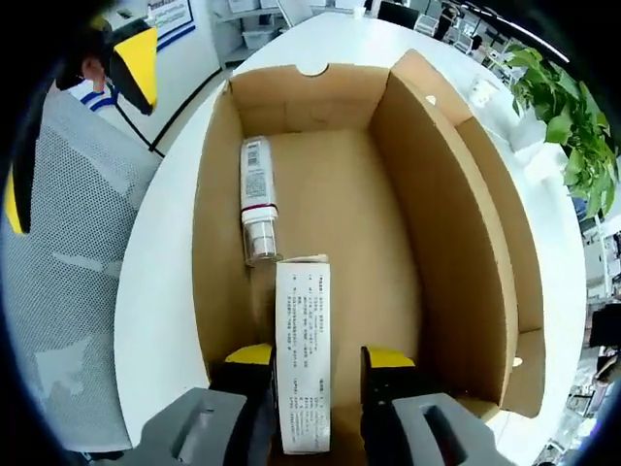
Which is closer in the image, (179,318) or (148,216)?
(179,318)

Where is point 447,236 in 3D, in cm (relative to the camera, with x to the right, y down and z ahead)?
(9.3, -1.0, 12.8)

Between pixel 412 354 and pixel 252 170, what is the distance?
0.210 meters

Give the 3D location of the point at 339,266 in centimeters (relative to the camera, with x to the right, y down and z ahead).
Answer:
(1.7, 1.3, 16.7)

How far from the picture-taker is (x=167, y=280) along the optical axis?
15.5 cm

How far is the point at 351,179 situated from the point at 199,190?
0.474 feet

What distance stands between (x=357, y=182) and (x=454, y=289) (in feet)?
0.429

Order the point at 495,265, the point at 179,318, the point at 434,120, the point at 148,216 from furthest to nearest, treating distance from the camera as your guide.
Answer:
the point at 148,216 > the point at 179,318 > the point at 434,120 > the point at 495,265

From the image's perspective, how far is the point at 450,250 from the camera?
12.6 centimetres

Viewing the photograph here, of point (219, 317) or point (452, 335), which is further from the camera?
point (452, 335)

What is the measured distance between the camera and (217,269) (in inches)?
3.91

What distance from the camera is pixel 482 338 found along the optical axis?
9.2 cm

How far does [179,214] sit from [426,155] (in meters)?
0.232

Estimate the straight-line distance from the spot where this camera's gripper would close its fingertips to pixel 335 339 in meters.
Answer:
0.028

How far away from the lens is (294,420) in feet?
0.249

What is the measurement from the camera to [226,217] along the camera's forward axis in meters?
0.123

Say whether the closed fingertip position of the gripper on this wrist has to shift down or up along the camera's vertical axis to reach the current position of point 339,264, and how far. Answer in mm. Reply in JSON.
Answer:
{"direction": "up", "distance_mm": 44}

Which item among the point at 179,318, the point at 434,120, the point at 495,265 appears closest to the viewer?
the point at 495,265

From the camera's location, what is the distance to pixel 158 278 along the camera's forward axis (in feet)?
0.506

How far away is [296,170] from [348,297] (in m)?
0.128

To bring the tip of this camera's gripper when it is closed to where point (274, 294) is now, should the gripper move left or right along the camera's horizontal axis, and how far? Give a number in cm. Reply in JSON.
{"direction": "left", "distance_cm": 4.6}

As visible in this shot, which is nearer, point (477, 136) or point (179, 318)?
point (179, 318)

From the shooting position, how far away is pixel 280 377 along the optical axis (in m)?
0.082

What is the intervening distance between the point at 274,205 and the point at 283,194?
3.3cm

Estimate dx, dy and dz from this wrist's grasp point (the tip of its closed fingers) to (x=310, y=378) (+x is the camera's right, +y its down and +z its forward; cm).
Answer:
(-1.5, 0.5, -4.5)

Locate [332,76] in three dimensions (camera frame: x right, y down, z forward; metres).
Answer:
(0.012, -0.156, 0.135)

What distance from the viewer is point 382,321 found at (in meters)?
0.158
